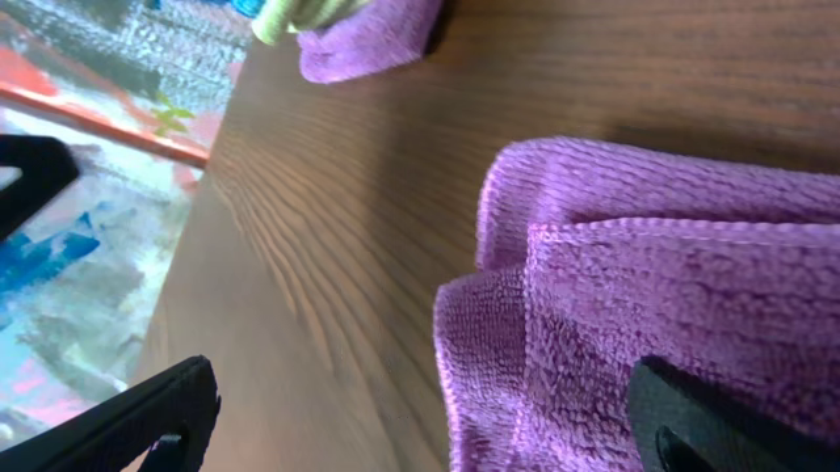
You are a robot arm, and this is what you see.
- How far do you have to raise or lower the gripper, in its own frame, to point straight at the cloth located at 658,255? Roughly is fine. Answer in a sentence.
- For the arm to point straight at the cloth located at 658,255, its up/down shift in the gripper's own frame is 3 centimeters up.
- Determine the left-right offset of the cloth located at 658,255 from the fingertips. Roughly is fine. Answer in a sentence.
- The arm's lateral step to align the jaws with the cloth located at 658,255 is 5 centimeters to the right.
